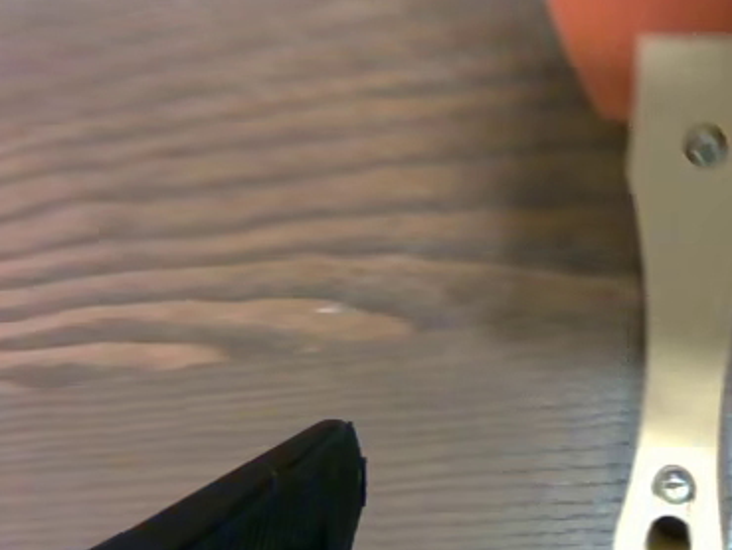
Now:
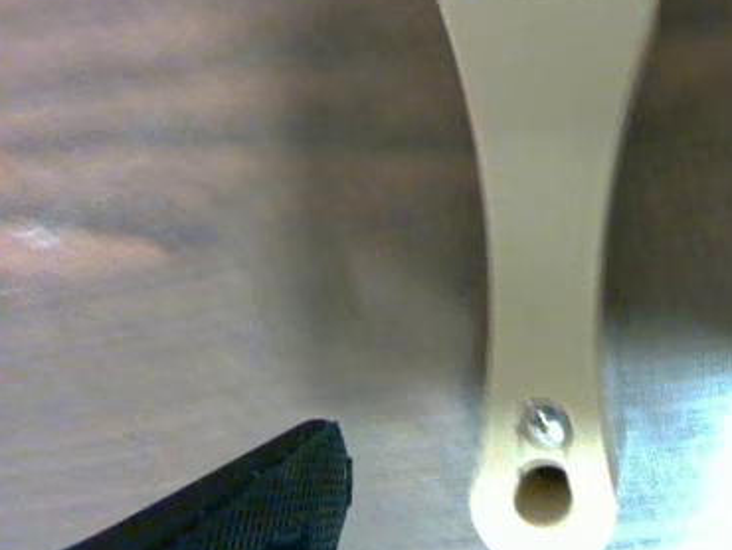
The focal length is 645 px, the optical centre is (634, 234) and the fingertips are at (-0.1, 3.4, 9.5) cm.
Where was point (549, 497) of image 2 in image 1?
[675, 548]
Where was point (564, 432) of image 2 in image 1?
[689, 492]
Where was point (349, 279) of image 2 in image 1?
[538, 363]
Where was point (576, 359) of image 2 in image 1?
[703, 437]
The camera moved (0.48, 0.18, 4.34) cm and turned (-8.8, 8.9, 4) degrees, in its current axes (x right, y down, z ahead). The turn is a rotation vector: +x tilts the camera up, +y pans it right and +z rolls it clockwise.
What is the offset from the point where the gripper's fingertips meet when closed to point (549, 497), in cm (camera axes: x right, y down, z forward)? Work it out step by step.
Same point in image 1: (675, 548)
Lens distortion: small
With the camera's turn undone = (675, 548) rotated by (8.8, -8.9, -4) degrees = (592, 433)
Disparity in y = 433 - 497 = -64 px
Pixels from centre = 433 - 234 = 199 px
Depth = (focal length * move down - pixels from centre * move ahead) / disparity = (645 * 0.18 - 199 * 4.34) / (-64) = (116.1 - 863.66) / (-64) = -747.56 / (-64) = 11.7 cm
Right of the camera = (x - centre x) * depth / focal length = (549 - 634) * 11.7 / 645 = -1.5 cm
Down from the camera = (y - centre y) * depth / focal length = (497 - 234) * 11.7 / 645 = 4.8 cm
Offset = (right, down, depth) - fingertips = (-1.5, 4.8, 11.7) - (-0.1, 3.4, 9.5) = (-1.4, 1.4, 2.2) cm
Is that point where the fingertips would close? no
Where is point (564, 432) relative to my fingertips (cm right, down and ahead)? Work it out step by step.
Same point in image 1: (689, 492)
Lens distortion: small
With the camera's turn undone = (689, 492) rotated by (8.8, -8.9, -4) degrees = (602, 382)
Disparity in y = 382 - 432 = -50 px
Pixels from centre = 382 - 234 = 148 px
Depth = (focal length * move down - pixels from centre * move ahead) / disparity = (645 * 0.18 - 148 * 4.34) / (-50) = (116.1 - 642.32) / (-50) = -526.22 / (-50) = 10.5 cm
Right of the camera = (x - centre x) * depth / focal length = (564 - 634) * 10.5 / 645 = -1.1 cm
Down from the camera = (y - centre y) * depth / focal length = (432 - 234) * 10.5 / 645 = 3.2 cm
Offset = (right, down, depth) - fingertips = (-1.1, 3.2, 10.5) - (-0.1, 3.4, 9.5) = (-1.0, -0.2, 1.0) cm
Is that point where the fingertips would close? maybe
